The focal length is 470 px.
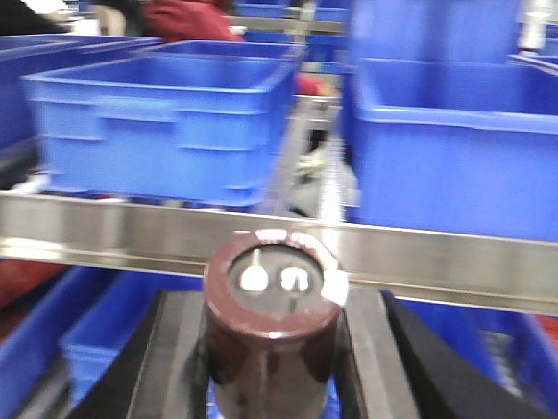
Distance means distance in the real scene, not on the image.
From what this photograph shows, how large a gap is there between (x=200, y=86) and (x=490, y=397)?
104.2cm

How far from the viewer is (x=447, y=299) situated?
24.05 inches

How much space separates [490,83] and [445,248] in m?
0.53

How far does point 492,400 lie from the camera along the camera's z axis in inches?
2.92

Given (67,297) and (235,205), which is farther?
(67,297)

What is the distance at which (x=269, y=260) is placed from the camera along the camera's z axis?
10.9 cm

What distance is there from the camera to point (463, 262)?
60.0 cm

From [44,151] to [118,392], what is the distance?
66.5cm

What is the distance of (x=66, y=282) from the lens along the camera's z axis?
43.07 inches

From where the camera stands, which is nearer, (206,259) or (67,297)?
(206,259)

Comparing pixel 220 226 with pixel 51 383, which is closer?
pixel 220 226

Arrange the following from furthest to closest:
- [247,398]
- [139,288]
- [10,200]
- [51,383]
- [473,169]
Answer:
1. [139,288]
2. [51,383]
3. [10,200]
4. [473,169]
5. [247,398]

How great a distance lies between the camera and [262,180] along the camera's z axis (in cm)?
69.1

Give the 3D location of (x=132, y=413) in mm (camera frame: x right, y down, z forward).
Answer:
(-23, 32, 77)

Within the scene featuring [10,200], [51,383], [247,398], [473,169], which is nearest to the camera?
[247,398]

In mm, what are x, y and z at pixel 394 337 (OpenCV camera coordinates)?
(23, 26, 97)

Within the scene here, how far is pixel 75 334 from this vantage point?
3.214 feet

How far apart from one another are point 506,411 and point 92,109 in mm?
635

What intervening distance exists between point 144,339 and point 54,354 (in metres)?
1.14

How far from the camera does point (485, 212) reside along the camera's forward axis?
585 millimetres

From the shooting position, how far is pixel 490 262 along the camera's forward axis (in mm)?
597

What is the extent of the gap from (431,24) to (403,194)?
22.64 inches

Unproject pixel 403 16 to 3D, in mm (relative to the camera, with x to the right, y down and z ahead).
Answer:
(264, -408, 1004)
